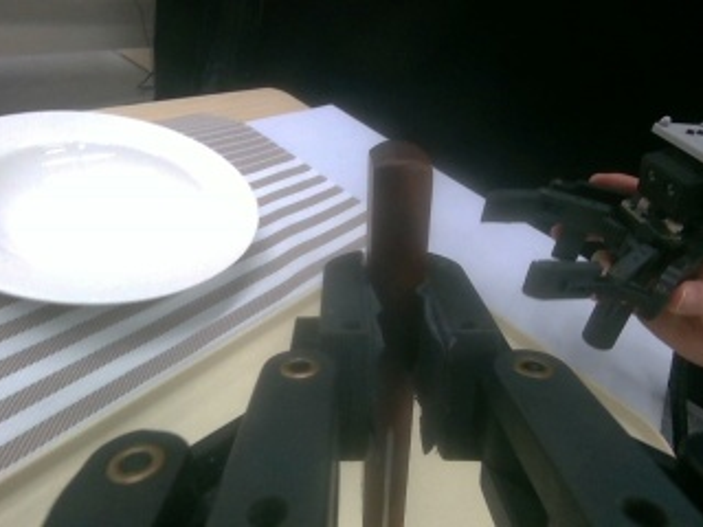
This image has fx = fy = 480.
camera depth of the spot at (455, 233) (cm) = 50.3
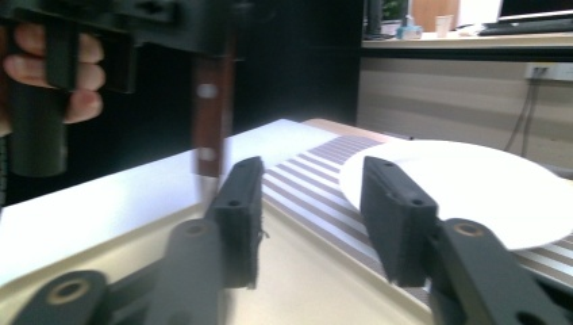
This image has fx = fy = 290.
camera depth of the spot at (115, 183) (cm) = 45.1
